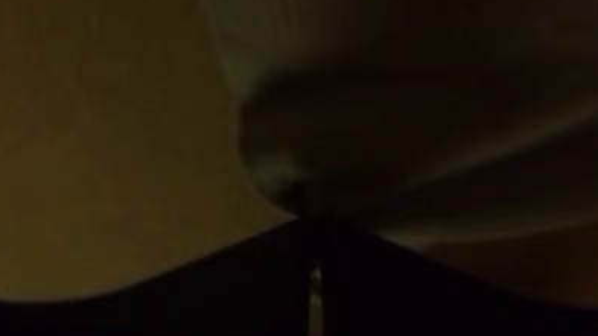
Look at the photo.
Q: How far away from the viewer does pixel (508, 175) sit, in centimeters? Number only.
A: 11.5
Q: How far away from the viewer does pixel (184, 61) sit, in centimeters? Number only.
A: 10.7
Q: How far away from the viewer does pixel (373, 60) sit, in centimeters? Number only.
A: 9.6
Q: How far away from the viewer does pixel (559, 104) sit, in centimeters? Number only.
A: 10.3
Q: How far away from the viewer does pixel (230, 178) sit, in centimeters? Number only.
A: 12.7
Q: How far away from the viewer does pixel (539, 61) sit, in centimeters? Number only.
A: 9.7
